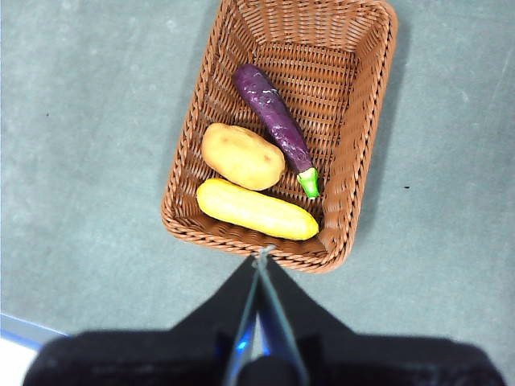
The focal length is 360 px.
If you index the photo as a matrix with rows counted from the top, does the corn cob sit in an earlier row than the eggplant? no
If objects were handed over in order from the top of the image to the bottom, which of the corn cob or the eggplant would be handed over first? the eggplant
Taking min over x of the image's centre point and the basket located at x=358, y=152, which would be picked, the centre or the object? the centre
